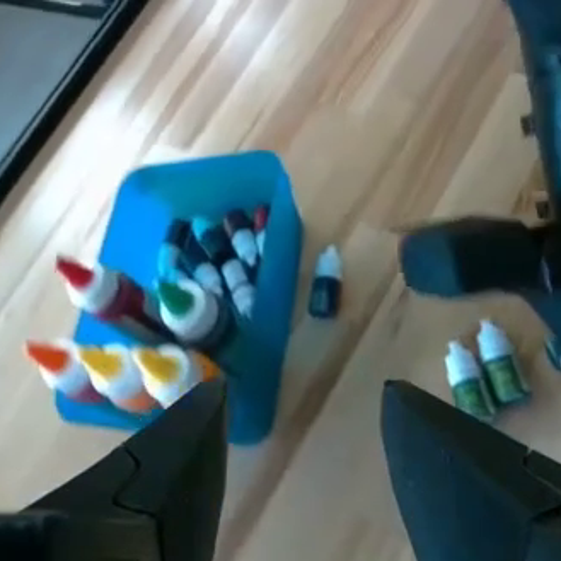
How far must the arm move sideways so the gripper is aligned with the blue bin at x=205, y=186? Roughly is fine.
2 inches to the left
